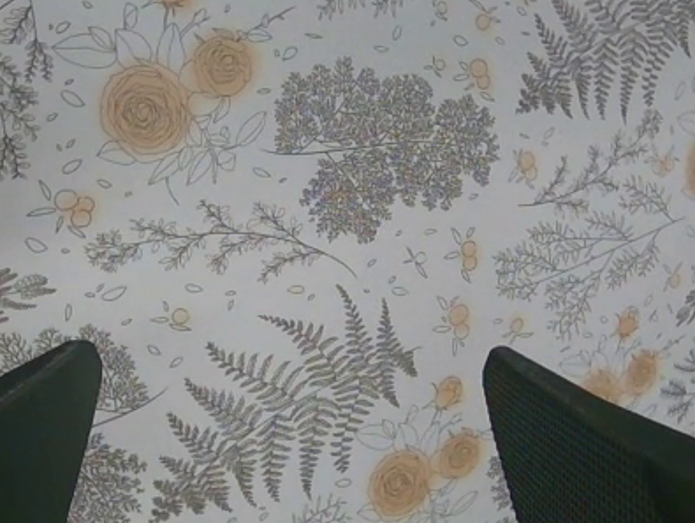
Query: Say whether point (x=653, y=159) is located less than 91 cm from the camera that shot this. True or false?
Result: true
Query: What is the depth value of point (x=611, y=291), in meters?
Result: Point (x=611, y=291) sits about 0.439 m away.
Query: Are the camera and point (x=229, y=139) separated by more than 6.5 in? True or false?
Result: true
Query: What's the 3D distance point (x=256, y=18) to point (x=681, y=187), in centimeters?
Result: That's roughly 30.0 cm.
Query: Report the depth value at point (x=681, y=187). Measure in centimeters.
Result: Looks like 45.8 cm.
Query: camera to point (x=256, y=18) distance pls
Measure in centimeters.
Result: Point (x=256, y=18) sits about 31.3 cm away.
